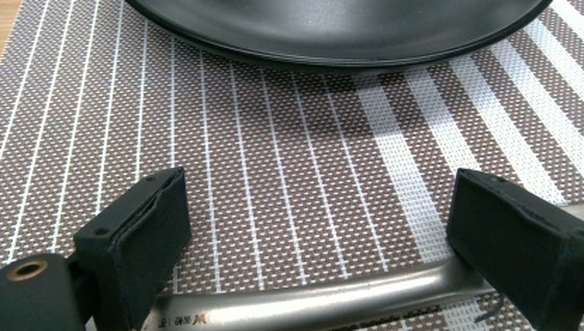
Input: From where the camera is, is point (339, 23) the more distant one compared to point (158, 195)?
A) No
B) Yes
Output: B) Yes
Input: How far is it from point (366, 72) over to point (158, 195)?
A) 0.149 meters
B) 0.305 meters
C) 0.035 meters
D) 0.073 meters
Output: D) 0.073 meters
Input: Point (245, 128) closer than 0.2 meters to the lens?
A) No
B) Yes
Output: B) Yes
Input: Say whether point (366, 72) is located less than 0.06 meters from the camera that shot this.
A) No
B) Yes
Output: A) No
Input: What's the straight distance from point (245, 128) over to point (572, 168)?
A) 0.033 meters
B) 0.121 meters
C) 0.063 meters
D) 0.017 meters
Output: B) 0.121 meters
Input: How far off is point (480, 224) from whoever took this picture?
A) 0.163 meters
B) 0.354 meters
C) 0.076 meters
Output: C) 0.076 meters
